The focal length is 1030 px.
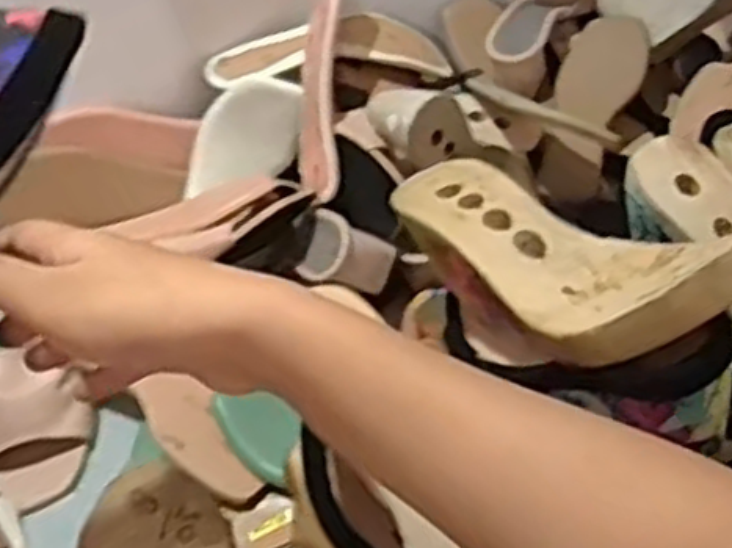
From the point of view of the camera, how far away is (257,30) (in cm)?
98.7

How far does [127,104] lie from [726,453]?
0.648 m

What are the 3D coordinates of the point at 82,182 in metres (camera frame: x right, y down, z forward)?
(-0.242, -0.081, 0.970)

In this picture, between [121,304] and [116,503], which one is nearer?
[121,304]

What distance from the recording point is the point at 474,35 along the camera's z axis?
109.8 centimetres

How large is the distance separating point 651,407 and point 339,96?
575mm

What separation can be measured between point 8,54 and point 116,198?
0.542m

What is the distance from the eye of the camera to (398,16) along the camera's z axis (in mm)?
1072

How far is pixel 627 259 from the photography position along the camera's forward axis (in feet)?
1.740

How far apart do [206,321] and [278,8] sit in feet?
2.246

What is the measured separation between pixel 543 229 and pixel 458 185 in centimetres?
7.3

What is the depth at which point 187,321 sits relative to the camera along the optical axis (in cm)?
35.7

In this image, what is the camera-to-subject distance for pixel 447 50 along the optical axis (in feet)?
3.564

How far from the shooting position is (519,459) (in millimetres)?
304

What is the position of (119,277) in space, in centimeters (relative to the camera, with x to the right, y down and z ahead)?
(-7.9, 0.1, 36.2)

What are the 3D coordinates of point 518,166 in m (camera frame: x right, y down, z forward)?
(0.144, -0.101, 0.956)

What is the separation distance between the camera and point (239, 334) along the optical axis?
35.4 cm

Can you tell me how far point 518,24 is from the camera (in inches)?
43.04

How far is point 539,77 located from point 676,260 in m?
0.553
